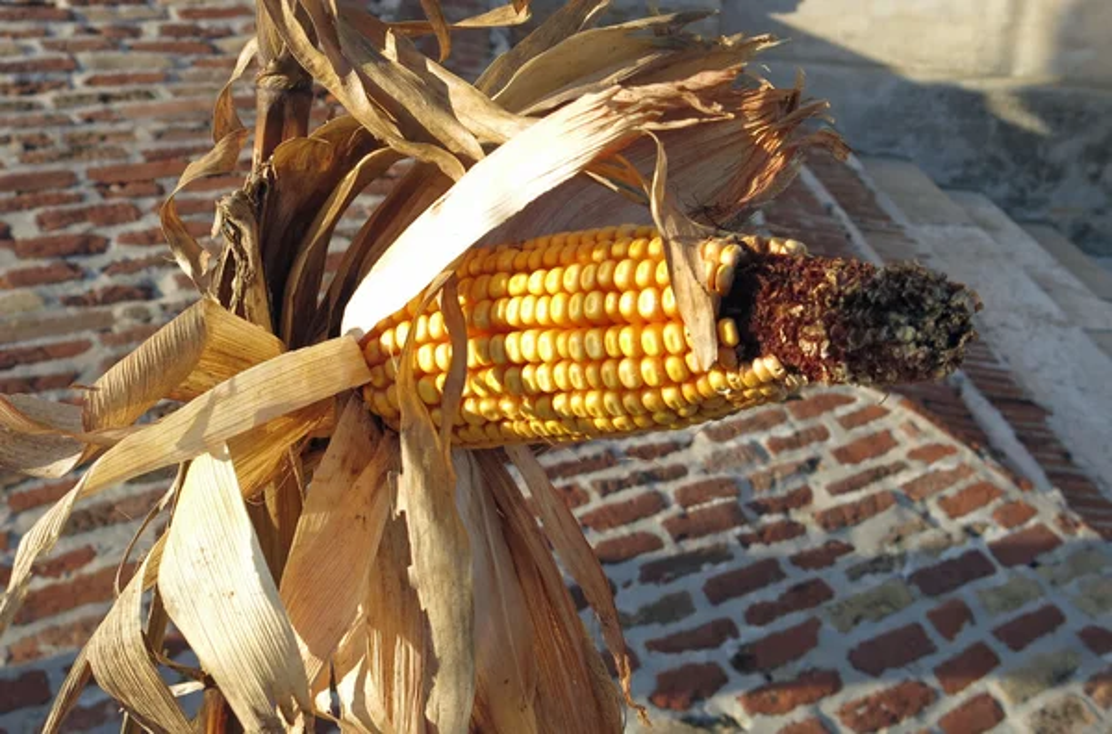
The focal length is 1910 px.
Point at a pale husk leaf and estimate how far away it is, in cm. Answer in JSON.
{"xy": [493, 199], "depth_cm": 58.0}
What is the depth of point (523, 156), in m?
0.584
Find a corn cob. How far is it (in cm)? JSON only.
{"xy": [636, 343], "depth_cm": 54.7}
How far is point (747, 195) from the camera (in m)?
0.650
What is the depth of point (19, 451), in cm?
64.6
